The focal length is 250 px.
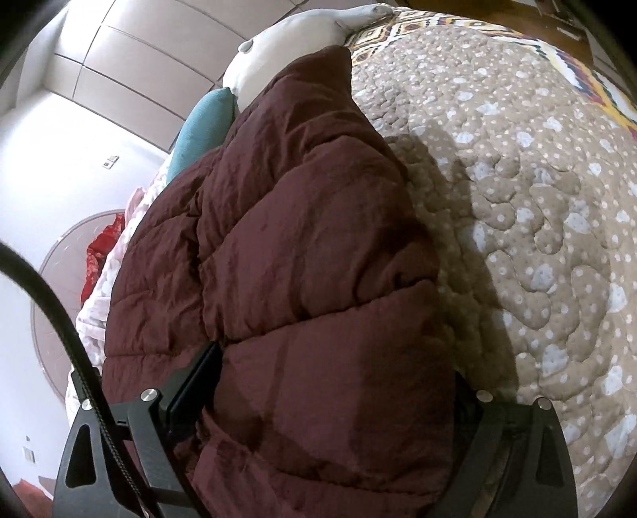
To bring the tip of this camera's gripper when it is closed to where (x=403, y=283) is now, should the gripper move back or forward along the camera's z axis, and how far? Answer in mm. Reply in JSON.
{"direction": "back", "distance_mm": 65}

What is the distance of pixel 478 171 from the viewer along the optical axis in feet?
0.37

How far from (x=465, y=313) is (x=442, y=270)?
0.087 ft

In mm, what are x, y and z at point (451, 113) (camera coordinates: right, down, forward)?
(109, -129, 143)

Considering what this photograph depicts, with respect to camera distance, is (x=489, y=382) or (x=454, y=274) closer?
(x=489, y=382)

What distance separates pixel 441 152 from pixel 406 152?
0.104 ft

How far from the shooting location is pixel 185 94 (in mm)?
1350

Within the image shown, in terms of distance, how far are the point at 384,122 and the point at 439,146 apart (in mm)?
83

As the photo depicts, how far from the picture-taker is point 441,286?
0.11 m

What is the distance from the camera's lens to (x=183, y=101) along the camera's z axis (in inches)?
55.28

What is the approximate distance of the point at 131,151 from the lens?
1.63m

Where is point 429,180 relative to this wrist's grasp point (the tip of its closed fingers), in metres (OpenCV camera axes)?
(0.073, -0.097, 0.010)

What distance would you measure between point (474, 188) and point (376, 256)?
0.10m

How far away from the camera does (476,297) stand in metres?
0.10

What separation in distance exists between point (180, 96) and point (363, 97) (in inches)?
78.34

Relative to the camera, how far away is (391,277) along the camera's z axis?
6.5 centimetres

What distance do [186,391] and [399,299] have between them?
0.250ft

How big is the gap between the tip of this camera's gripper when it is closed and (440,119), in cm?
18.8

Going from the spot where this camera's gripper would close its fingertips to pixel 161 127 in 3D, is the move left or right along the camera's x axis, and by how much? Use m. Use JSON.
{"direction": "left", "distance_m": 1.357}

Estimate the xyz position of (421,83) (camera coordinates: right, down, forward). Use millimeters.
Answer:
(112, -203, 184)

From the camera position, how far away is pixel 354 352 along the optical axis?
6.2 centimetres

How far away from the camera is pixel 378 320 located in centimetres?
6.3

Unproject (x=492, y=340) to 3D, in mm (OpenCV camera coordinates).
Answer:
(76, 29, 82)

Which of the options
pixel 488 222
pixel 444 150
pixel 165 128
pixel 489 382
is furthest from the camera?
pixel 165 128

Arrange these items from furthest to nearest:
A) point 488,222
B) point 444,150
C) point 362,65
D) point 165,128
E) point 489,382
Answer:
point 165,128 > point 362,65 > point 444,150 > point 488,222 > point 489,382

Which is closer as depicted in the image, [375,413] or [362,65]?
[375,413]

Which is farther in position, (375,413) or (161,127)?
(161,127)
